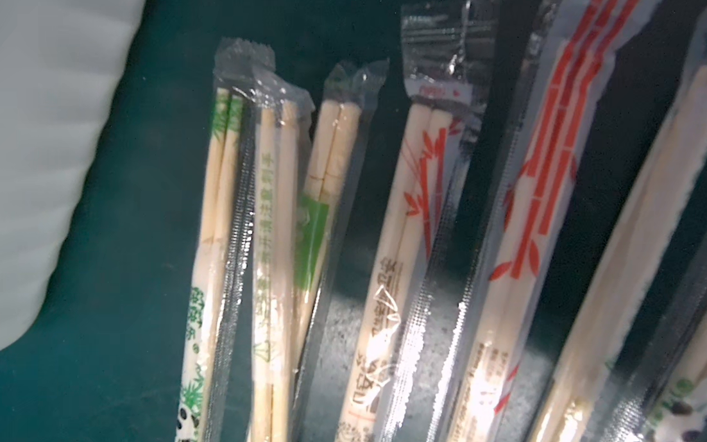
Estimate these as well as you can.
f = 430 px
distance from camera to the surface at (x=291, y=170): 13 cm
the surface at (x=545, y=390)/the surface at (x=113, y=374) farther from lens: The surface at (x=113, y=374)
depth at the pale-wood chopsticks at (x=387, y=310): 13 cm
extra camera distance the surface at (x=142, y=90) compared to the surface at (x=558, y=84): 3 cm
